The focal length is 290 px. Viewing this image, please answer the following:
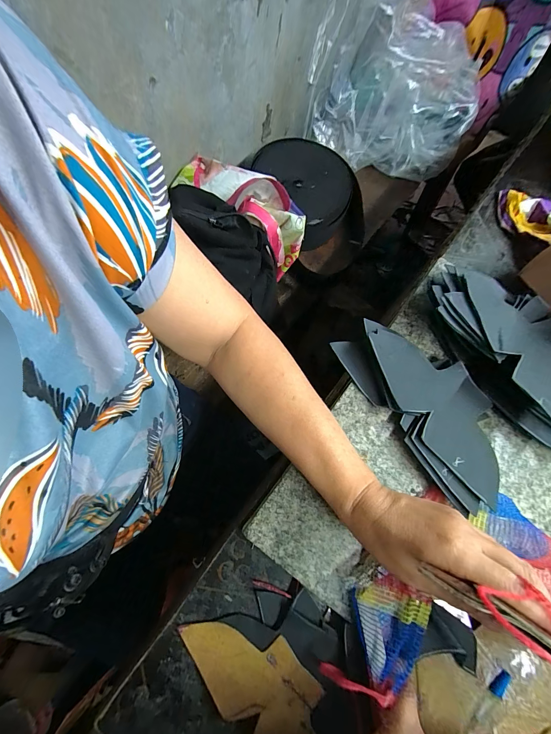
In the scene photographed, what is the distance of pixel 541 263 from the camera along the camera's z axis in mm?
386

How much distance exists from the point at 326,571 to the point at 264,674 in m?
0.107

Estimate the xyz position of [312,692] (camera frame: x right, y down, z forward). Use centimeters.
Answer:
(3.1, 29.6, 23.5)

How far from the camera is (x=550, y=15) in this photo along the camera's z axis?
0.639 m

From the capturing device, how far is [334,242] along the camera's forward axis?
0.671m

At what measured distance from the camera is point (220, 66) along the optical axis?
53.6 centimetres

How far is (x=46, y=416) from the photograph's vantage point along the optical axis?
173 millimetres

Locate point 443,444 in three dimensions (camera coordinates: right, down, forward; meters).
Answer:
(0.166, 0.083, 0.297)

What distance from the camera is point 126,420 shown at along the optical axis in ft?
0.841

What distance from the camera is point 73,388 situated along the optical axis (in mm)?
208

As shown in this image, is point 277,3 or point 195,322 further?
point 277,3

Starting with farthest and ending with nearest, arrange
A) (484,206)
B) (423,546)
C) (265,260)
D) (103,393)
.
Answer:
(265,260) → (484,206) → (103,393) → (423,546)

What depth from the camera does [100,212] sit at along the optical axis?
16.4 centimetres

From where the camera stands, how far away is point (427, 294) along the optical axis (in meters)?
0.354

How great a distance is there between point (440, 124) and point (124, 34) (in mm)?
620

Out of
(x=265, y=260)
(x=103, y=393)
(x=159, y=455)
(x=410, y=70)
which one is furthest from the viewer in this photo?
(x=410, y=70)

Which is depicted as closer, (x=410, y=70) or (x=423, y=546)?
(x=423, y=546)

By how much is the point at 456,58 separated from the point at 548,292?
24.78 inches

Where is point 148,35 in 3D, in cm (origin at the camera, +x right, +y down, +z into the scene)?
(-17.5, -43.6, 41.5)

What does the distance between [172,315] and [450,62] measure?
833 millimetres

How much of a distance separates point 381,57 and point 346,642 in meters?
0.954

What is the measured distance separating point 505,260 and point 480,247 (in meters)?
0.035

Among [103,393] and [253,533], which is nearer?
[103,393]
